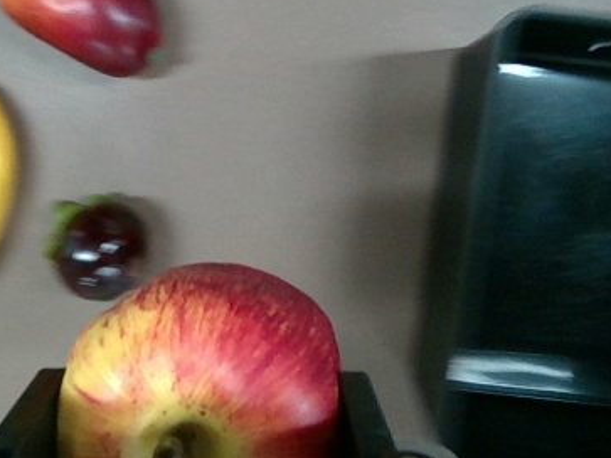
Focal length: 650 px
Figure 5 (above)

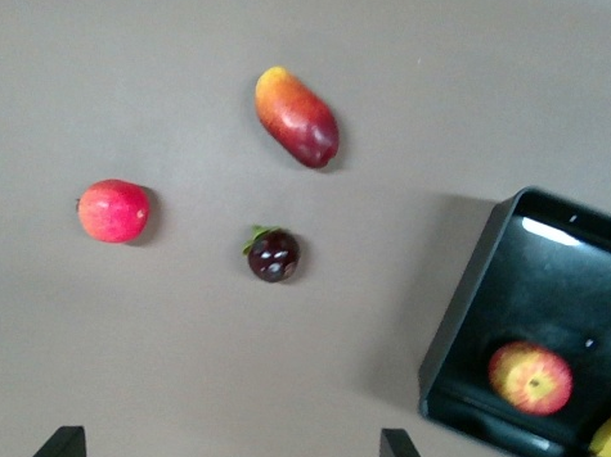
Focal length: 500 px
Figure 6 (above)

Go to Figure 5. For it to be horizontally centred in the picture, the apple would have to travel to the right.
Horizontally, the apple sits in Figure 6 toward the right.
